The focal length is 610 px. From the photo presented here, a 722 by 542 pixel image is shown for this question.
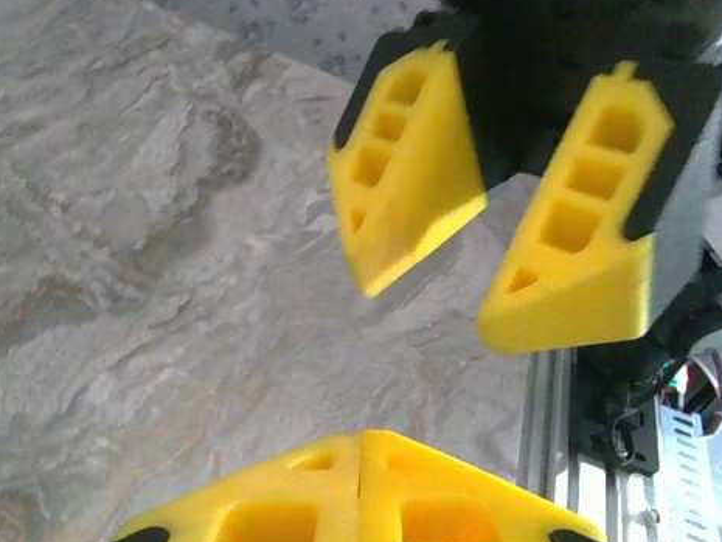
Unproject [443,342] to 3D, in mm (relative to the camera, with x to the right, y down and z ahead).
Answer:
(66, 57, 499)

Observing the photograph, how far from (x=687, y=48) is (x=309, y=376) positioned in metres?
0.36

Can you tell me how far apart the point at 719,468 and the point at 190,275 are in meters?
0.45

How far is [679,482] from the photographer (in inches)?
18.70

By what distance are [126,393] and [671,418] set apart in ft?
1.41

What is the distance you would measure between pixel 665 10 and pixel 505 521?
0.12 m

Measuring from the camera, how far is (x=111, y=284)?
447mm

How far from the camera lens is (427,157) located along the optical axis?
0.521ft

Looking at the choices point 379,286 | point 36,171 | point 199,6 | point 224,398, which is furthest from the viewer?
point 199,6

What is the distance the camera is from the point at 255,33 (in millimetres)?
759

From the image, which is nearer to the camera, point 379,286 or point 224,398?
point 379,286

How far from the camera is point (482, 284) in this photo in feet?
1.81

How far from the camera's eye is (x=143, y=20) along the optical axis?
0.67 metres

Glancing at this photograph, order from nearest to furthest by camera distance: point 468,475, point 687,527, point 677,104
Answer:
point 468,475
point 677,104
point 687,527

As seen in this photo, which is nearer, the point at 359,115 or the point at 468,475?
the point at 468,475

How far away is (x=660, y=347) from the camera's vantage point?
0.45m

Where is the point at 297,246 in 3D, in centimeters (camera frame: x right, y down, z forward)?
(-5.4, -2.2, 51.9)

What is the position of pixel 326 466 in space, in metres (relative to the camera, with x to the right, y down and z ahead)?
(-0.005, 0.026, 0.081)

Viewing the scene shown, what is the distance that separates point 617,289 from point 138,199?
0.45 metres

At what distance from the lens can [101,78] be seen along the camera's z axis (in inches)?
23.10

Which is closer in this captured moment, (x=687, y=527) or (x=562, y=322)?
(x=562, y=322)

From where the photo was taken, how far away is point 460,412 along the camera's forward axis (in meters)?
0.46

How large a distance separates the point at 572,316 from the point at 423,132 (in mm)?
58
